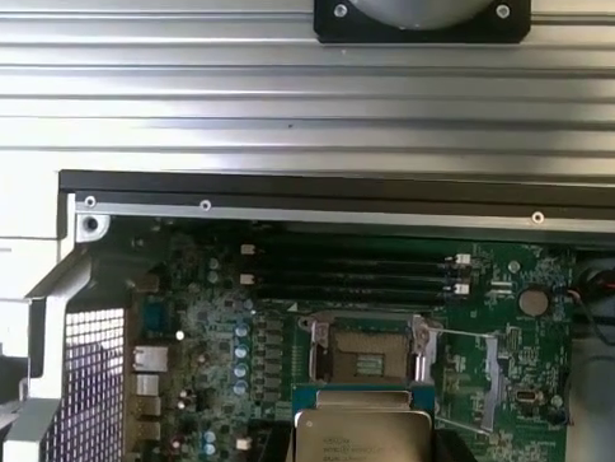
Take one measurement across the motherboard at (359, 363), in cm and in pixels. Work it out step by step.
Real size ~ 30.4 cm
Edge pixels: (133, 355), (568, 372)
Apparent size = sqrt((568 - 133)**2 + (372 - 355)**2) = 435 px
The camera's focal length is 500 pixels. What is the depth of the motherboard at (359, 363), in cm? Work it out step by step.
Distance from the camera = focal length * real size / apparent size = 500 * 30.4 / 435 = 34.9 cm
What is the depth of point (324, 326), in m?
0.357
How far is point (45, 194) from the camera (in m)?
0.213
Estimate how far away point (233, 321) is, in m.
0.364
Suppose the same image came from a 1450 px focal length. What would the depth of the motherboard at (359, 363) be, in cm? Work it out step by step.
Distance from the camera = focal length * real size / apparent size = 1450 * 30.4 / 435 = 101.3 cm
